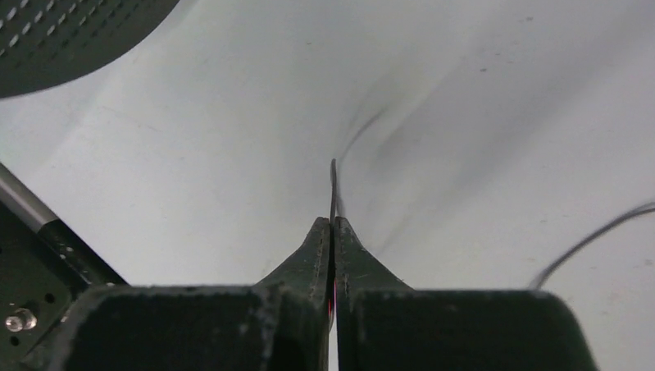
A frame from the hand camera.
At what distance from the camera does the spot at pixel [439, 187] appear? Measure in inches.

Around 6.8 in.

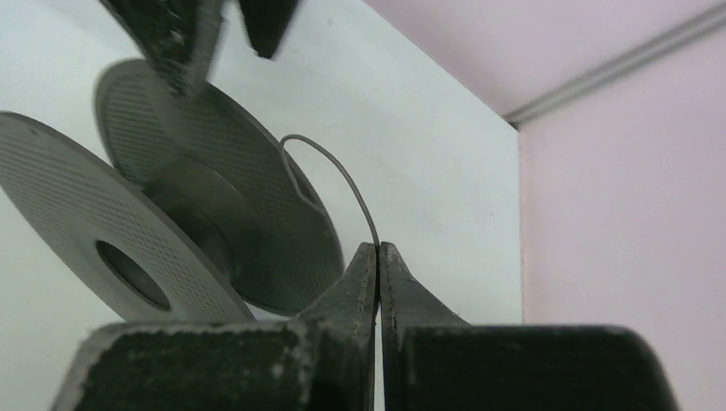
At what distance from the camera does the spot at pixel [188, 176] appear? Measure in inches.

Around 9.1 in.

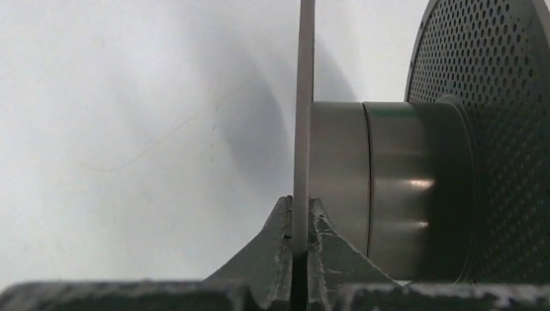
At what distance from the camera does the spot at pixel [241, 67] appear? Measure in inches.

Around 14.7 in.

